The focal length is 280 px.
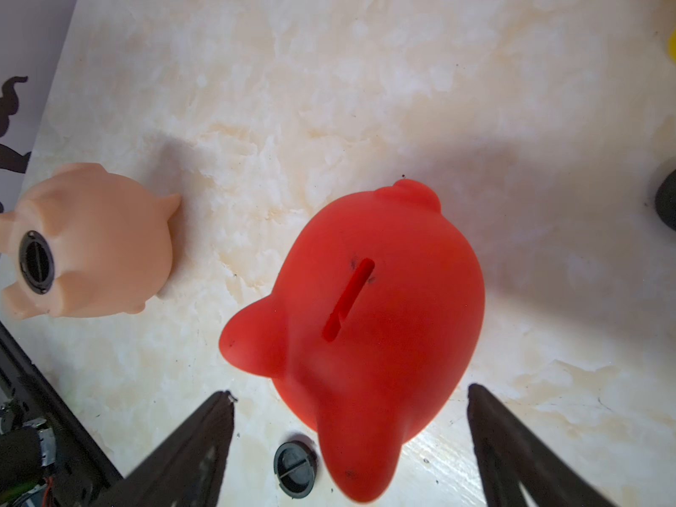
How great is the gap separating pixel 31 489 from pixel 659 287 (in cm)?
56.8

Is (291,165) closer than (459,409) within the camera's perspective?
No

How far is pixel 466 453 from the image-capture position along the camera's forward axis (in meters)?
0.176

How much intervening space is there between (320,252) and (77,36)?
545 mm

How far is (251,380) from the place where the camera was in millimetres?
246

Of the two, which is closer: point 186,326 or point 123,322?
point 186,326

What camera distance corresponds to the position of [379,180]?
210 millimetres

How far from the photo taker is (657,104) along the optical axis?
146mm

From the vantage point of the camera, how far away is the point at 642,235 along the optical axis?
14.7 centimetres

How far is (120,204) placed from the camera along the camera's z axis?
0.754 feet

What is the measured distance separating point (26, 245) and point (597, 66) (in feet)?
1.314

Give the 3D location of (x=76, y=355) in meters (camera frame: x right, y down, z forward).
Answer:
(-0.310, 0.113, 0.352)

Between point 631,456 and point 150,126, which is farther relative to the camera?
point 150,126

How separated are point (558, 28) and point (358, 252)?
194mm

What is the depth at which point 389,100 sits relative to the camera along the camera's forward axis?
0.689ft

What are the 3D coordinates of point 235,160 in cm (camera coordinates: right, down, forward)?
(-9.6, -8.2, 26.9)

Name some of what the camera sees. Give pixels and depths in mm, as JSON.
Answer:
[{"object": "red piggy bank", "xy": [374, 316], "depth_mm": 99}]

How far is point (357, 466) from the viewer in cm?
8.8
